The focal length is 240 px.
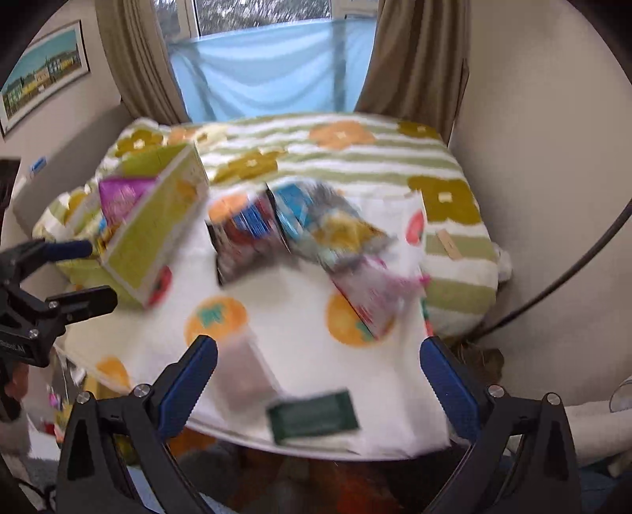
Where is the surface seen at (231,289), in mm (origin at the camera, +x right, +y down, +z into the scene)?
(-121, 26, 330)

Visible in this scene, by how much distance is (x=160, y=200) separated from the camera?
1.026ft

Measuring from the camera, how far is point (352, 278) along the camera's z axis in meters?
0.28

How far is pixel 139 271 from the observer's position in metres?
0.29

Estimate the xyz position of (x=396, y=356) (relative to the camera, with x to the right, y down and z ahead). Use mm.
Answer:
(94, 101, 262)

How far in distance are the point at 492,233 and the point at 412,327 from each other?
0.78 m

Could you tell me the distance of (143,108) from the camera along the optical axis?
1038 millimetres

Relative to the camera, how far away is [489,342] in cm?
68.4

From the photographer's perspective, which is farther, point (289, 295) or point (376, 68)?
point (376, 68)

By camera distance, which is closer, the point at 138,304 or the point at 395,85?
the point at 138,304

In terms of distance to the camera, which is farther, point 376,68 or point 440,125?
point 440,125

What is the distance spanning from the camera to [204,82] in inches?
43.46

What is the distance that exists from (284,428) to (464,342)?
689mm

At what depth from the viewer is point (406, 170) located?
758 millimetres

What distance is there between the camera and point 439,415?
0.626 feet

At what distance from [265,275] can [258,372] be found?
0.14 meters

